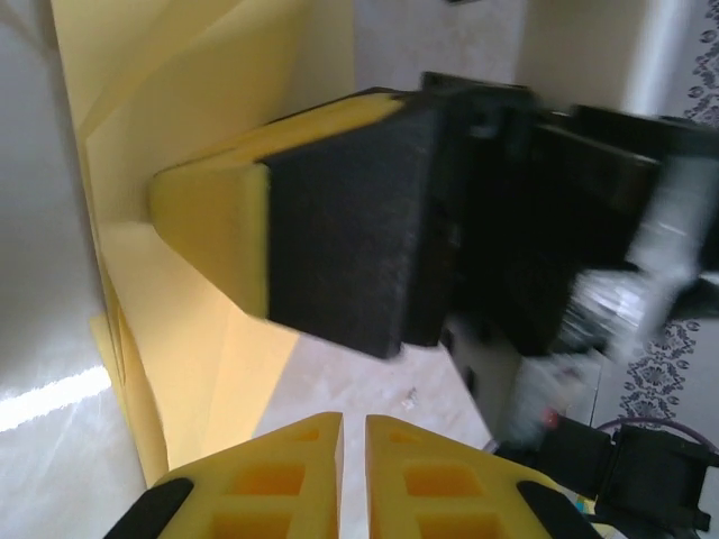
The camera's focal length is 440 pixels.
1. Which one is less deep in the scene, point (570, 378) or point (489, 49)?
point (570, 378)
2. Looking at this photo, what's the depth of point (356, 210)?
8.9 cm
3. In terms of distance to the camera, which is greater: point (693, 513) or point (607, 165)?
point (693, 513)
4. Tell me how far into the scene point (478, 330) sits, measured from the camera.
10.5 cm
5. Give the 3D distance separating point (356, 210) and point (607, 165).
4.6 cm
6. In three-dimensional space, how far apart are point (693, 513) and point (181, 345)?
39.1 cm
